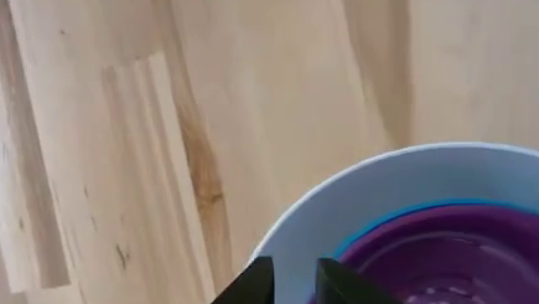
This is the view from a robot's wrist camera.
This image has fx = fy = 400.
Could you estimate how far the white bowl @ (x=452, y=165) is from the fingertips of the gripper?
7.5cm
